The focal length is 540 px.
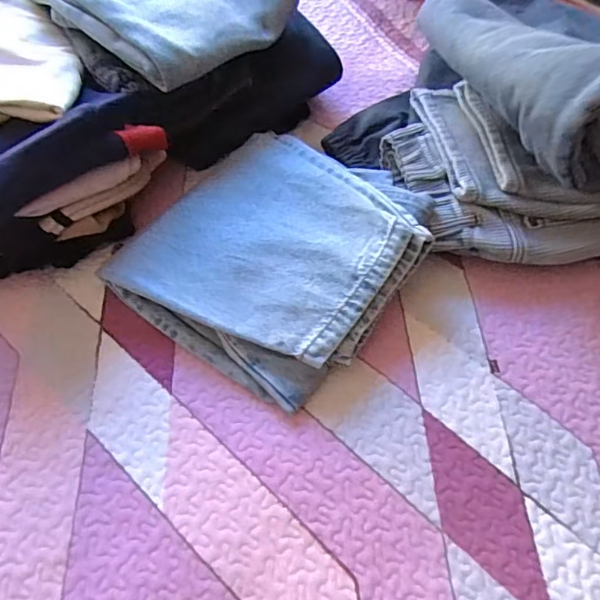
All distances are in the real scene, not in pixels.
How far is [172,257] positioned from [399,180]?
243mm

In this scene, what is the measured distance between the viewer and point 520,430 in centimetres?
47.1

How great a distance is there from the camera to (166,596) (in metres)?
0.399

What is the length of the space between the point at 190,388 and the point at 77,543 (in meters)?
0.149

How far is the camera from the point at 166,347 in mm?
509

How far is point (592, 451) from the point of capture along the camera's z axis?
18.21 inches

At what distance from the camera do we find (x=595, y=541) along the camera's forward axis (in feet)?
1.396

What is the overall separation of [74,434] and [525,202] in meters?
0.474

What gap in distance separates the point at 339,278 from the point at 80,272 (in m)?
0.276

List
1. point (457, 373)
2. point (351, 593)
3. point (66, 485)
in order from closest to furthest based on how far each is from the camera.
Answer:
point (351, 593) < point (66, 485) < point (457, 373)

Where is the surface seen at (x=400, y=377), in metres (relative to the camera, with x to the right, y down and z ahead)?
(0.091, 0.070, 0.490)

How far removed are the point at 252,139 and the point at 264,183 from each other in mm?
87

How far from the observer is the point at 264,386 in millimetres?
473

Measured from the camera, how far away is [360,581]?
0.408m

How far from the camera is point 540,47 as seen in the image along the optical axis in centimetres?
45.7

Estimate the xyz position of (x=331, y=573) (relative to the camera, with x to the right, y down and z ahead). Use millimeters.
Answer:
(24, 207, 410)

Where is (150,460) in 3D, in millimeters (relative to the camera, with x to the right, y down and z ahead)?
(-126, 135, 454)

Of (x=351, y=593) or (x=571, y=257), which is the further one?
(x=571, y=257)

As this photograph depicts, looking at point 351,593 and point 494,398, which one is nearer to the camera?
point 351,593

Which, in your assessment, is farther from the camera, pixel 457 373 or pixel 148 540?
pixel 457 373

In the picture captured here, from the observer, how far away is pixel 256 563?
412 millimetres

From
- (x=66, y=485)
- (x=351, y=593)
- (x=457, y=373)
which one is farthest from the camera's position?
(x=457, y=373)

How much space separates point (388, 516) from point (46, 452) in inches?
11.40
